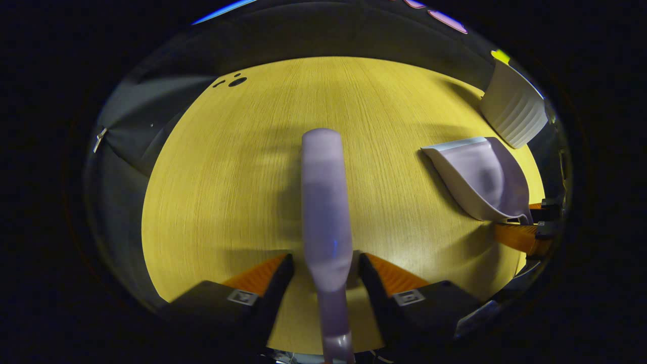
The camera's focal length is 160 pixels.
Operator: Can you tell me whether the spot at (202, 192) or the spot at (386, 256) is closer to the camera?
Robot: spot at (386, 256)
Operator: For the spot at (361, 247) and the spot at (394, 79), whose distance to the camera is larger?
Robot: spot at (394, 79)
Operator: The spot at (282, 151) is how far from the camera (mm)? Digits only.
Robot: 172
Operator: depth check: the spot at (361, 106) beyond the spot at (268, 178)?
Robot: yes
